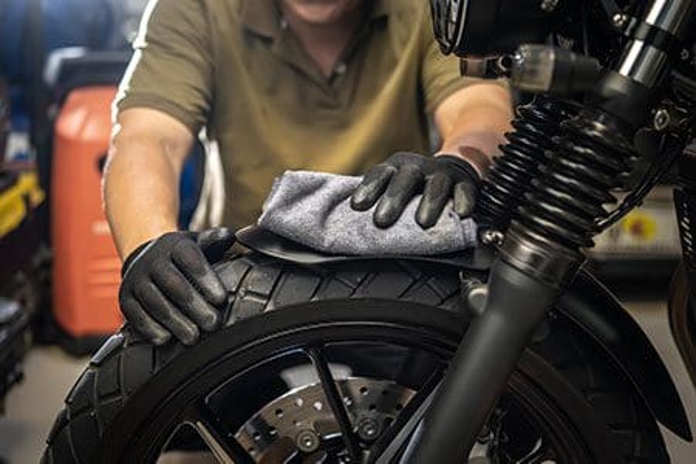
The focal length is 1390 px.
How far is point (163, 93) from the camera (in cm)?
199.2
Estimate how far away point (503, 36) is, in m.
1.392
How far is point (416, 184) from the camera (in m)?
1.478
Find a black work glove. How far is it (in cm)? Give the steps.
Position in the image: (415, 183)
Opposite edges: (353, 195), (480, 181)
Span in the image = √((480 - 353)² + (195 - 181)²) = 128 px
Real span ≈ 13.5 cm
Distance = focal length × real span / span in the image = 1390 × 13.5 / 128 = 146.6 cm
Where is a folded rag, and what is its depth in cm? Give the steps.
Position in the image: (351, 228)
Opposite edges: (265, 203), (474, 245)
Span in the image = √((474 - 265)² + (245 - 203)²) = 213 px
Real span ≈ 21.9 cm
Distance = focal length × real span / span in the image = 1390 × 21.9 / 213 = 142.9 cm
